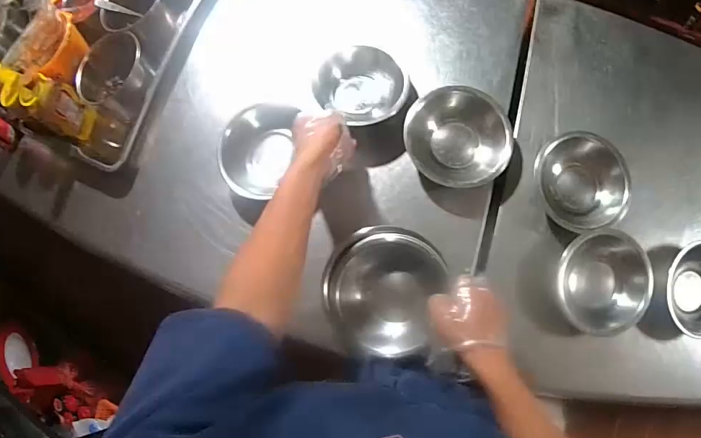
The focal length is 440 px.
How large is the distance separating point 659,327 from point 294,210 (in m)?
0.637

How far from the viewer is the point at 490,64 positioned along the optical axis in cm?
75.7

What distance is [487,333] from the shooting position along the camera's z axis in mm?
528

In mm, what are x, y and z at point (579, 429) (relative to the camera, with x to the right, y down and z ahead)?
(832, 856, 1412)

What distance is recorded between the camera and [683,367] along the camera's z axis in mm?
607

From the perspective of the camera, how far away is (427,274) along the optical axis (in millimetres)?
646

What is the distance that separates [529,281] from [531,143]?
243 mm

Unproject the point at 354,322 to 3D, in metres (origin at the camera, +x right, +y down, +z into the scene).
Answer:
(0.002, 0.158, 0.669)

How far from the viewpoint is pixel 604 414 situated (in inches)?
53.73

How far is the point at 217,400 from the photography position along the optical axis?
0.997 feet

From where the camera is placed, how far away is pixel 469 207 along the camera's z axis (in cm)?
70.5

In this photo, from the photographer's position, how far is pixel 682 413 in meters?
1.305

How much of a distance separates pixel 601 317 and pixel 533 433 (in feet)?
0.974

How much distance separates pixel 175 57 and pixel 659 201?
38.97 inches

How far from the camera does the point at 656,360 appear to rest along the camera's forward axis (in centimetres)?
62.3

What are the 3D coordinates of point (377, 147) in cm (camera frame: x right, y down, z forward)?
(4.4, -11.8, 72.9)
